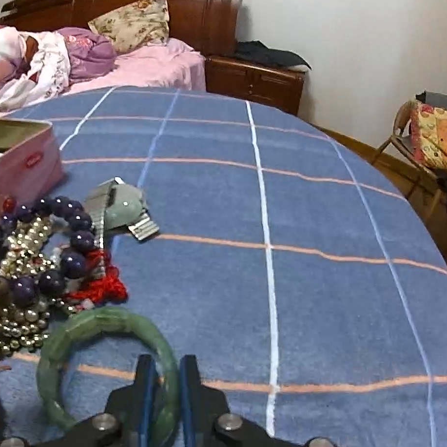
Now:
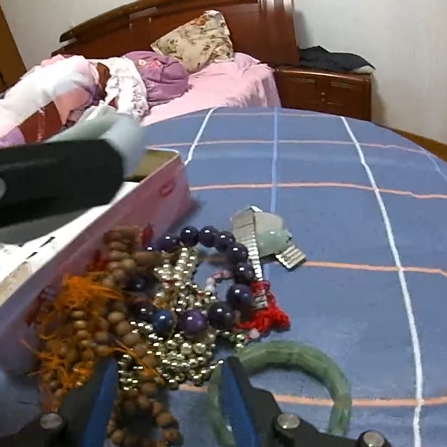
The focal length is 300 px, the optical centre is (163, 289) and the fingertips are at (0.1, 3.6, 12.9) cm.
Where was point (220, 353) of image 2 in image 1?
[53, 322]
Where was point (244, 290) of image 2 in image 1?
[78, 258]
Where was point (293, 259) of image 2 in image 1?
[145, 231]
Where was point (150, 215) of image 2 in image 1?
[14, 185]
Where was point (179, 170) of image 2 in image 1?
[49, 142]
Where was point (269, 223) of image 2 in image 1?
[130, 194]
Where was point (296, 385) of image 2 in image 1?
[127, 358]
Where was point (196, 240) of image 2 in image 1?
[49, 210]
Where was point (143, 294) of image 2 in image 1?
out of view
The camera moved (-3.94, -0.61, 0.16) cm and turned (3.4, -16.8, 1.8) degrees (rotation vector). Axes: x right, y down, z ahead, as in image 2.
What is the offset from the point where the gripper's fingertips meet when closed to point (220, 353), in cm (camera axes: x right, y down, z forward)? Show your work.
Same point in image 1: (53, 322)
Lens distortion: too large to triangulate
Depth ~ 14.9 cm
Right of the camera = (x - centre x) * depth / focal length = (220 - 163) * 14.9 / 300 = 2.8 cm
Down from the camera = (y - centre y) * depth / focal length = (353 - 289) * 14.9 / 300 = 3.2 cm
Offset = (right, down, depth) - fingertips = (2.8, 3.2, 14.9) - (0.1, 3.6, 12.9) = (2.7, -0.4, 2.0) cm
Between the fingers? no
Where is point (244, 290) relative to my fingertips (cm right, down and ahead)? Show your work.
Same point in image 1: (78, 258)
Lens distortion: small
Without the rotation = (78, 258) rotated by (-3.4, 16.8, -1.8) degrees = (168, 278)
Shift in x = 168 - 244 = -76 px
Pixels from centre = 168 - 163 = 5 px
Depth = (focal length * move right - pixels from centre * move ahead) / shift = (300 * (-3.94) - 5 * 0.16) / (-76) = (-1182 - 0.8) / (-76) = -1182.8 / (-76) = 15.6 cm
Right of the camera = (x - centre x) * depth / focal length = (244 - 163) * 15.6 / 300 = 4.2 cm
Down from the camera = (y - centre y) * depth / focal length = (290 - 289) * 15.6 / 300 = 0.1 cm
Offset = (right, down, depth) - fingertips = (4.2, 0.1, 15.6) - (0.1, 3.6, 12.9) = (4.1, -3.5, 2.7) cm
Between the fingers? no
